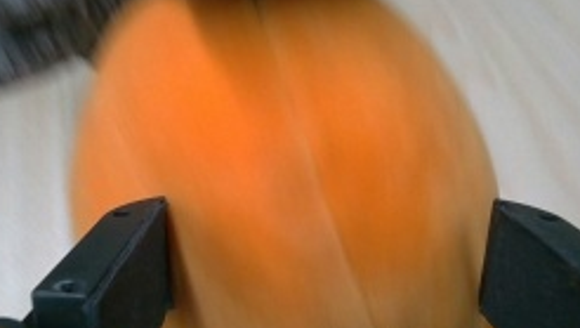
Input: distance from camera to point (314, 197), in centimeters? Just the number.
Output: 9.0
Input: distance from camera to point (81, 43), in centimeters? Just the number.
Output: 14.0
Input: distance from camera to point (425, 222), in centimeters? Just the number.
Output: 9.5
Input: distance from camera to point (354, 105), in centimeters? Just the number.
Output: 9.6
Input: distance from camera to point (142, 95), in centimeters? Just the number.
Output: 9.9
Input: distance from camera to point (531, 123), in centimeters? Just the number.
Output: 24.3
